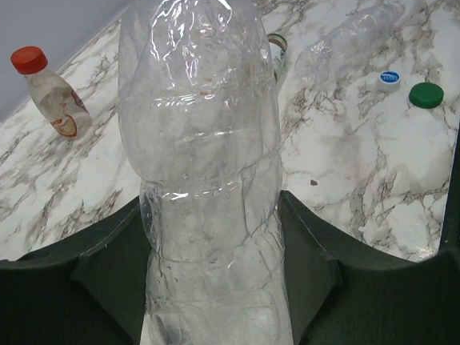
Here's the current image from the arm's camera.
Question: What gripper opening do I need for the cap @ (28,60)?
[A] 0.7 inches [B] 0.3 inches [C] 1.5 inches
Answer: [C] 1.5 inches

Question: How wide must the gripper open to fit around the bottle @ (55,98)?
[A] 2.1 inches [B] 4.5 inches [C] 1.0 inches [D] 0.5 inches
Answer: [A] 2.1 inches

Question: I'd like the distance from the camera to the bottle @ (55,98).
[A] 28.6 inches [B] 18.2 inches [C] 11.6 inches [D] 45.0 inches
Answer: [B] 18.2 inches

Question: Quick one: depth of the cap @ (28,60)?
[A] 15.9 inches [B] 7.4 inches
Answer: [A] 15.9 inches

